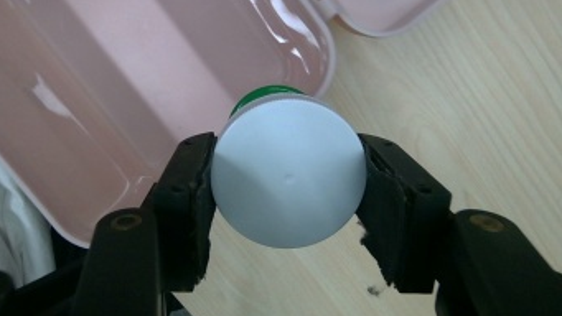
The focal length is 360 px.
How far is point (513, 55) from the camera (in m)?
0.289
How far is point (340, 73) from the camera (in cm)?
28.8
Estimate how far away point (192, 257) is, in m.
0.075
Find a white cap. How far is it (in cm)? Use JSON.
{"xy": [289, 158], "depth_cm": 8.9}
